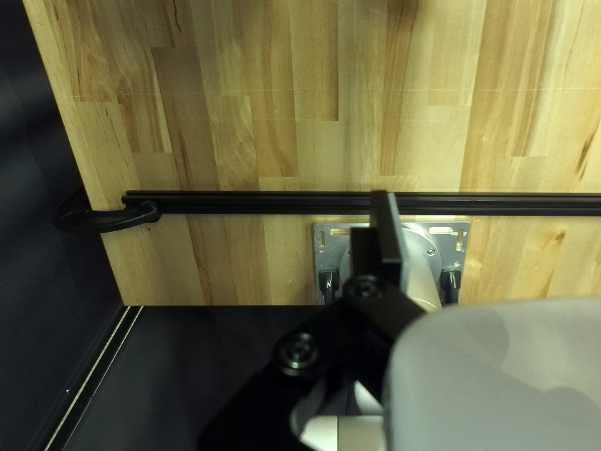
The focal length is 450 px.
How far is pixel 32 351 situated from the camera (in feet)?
2.087

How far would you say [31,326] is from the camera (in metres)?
0.626

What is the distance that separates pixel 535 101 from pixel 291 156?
0.858 feet

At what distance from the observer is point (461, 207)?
495 millimetres

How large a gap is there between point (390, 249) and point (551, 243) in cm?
50.5

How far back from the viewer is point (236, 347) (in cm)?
86.4

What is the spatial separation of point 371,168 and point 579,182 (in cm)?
23.7

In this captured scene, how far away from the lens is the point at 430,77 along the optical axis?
430mm

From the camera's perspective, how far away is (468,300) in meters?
0.579

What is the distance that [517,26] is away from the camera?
15.69 inches

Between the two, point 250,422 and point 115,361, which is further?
point 115,361

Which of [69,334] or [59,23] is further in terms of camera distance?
[69,334]

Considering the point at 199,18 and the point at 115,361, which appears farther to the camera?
the point at 115,361

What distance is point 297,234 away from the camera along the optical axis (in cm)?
54.3

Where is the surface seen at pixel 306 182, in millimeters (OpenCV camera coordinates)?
(7, -50, 506)

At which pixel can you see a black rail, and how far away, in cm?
[250, 202], 51.1 cm

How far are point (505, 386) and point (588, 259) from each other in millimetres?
578

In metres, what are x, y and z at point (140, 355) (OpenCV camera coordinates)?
(-0.295, 0.240, 0.846)
